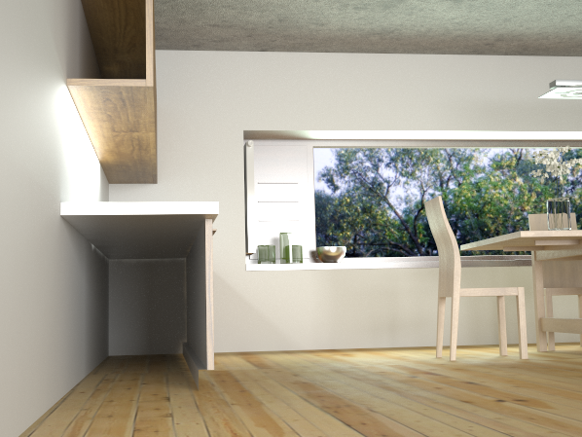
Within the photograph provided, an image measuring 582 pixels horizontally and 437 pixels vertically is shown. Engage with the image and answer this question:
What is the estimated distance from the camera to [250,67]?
7091 millimetres

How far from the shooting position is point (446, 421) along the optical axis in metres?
2.62

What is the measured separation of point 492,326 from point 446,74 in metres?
2.15

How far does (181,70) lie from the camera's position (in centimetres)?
700

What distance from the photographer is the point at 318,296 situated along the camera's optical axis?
698cm

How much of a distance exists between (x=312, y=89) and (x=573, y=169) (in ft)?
8.44

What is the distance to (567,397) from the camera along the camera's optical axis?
320cm

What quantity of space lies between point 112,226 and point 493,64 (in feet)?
14.6

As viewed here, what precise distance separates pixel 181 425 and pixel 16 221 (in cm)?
80

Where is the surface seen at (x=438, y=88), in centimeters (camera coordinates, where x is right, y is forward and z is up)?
(125, 731, 111)

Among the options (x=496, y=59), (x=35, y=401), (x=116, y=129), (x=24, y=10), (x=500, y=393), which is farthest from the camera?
(x=496, y=59)

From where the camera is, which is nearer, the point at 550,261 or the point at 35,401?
the point at 35,401

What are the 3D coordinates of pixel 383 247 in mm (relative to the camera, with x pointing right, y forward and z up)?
(809, 7543, -253)

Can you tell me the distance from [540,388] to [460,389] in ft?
1.04

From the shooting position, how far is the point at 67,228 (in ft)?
12.5

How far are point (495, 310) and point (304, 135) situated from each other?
7.09ft

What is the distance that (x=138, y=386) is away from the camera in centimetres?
399

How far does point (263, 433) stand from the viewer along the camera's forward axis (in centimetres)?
245

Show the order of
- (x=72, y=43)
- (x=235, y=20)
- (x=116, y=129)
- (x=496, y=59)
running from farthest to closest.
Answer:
(x=496, y=59) > (x=235, y=20) > (x=116, y=129) > (x=72, y=43)

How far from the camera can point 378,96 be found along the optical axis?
7.22m

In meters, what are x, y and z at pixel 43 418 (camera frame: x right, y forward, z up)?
(-0.84, 2.91, -0.67)

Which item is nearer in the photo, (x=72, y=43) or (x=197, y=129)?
(x=72, y=43)

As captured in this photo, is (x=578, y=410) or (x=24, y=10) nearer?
(x=24, y=10)
